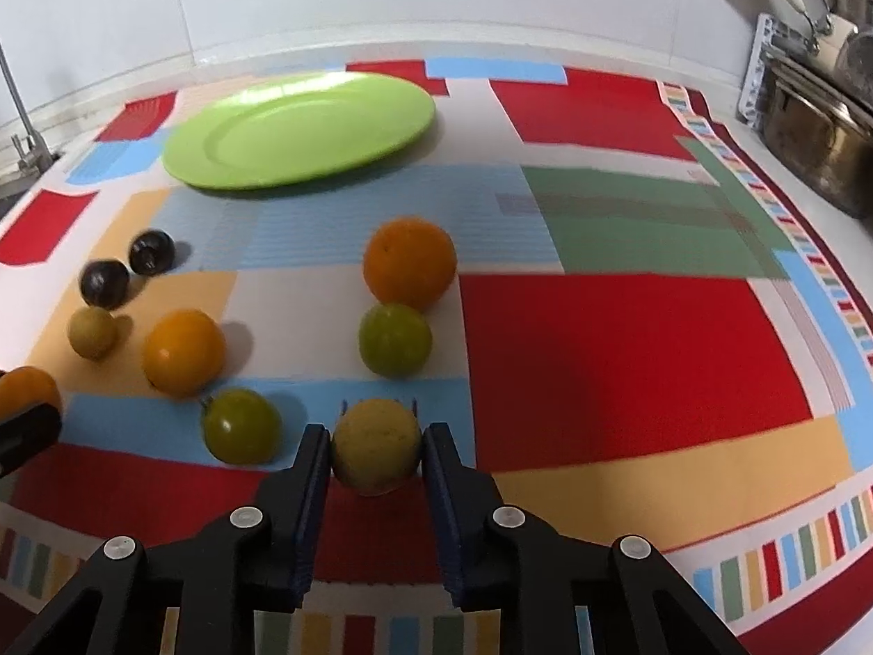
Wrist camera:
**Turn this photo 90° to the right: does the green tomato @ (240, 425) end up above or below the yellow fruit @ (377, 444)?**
above

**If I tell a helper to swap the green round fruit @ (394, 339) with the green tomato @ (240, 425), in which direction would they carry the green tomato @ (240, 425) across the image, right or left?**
right

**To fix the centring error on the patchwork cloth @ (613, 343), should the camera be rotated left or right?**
right

